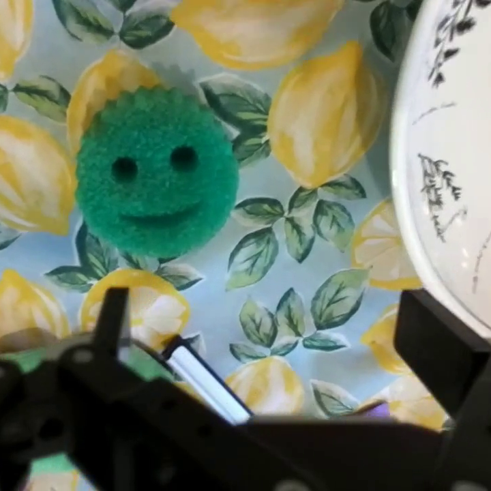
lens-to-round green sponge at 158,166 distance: 28 centimetres
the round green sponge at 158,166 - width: 9 centimetres
